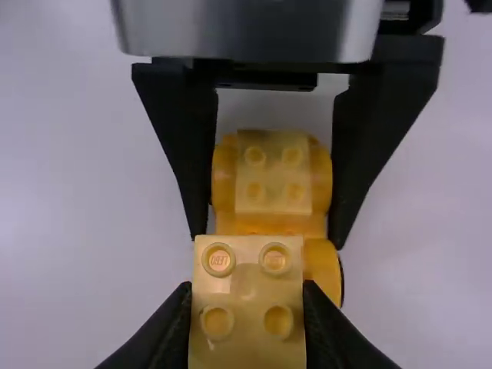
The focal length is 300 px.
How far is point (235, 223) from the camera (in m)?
0.120
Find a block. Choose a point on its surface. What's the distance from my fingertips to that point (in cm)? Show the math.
Where the fingertips would meet: at (249, 298), depth ≈ 9.5 cm
Block: at (247, 307), depth ≈ 8.2 cm
Forward = object depth - fingertip depth = 8.2 - 9.5 = -1.3 cm
Right of the fingertips ≈ -0.1 cm
Down from the fingertips ≈ -0.2 cm
Total distance = sqrt(forward^2 + right^2 + down^2) = sqrt((-1.3)^2 + (-0.1)^2 + (-0.2)^2) = 1.3 cm
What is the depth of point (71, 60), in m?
0.201
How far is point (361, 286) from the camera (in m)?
0.149
